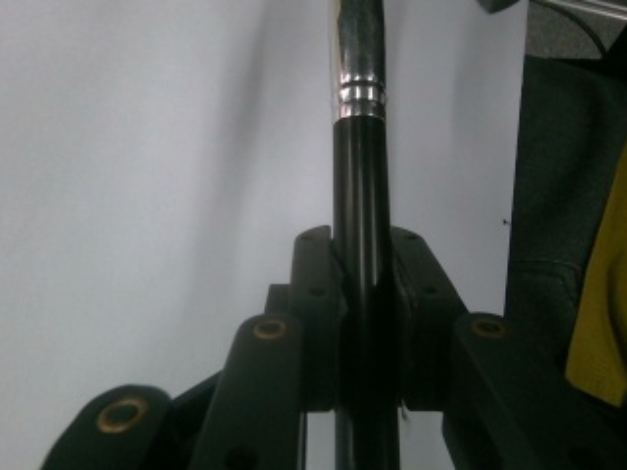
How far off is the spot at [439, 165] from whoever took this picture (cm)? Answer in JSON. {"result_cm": 16.3}
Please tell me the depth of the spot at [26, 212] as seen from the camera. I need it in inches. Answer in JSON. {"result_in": 5.6}
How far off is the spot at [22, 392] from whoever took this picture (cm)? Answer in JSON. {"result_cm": 12.6}
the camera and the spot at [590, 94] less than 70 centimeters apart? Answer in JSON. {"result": true}
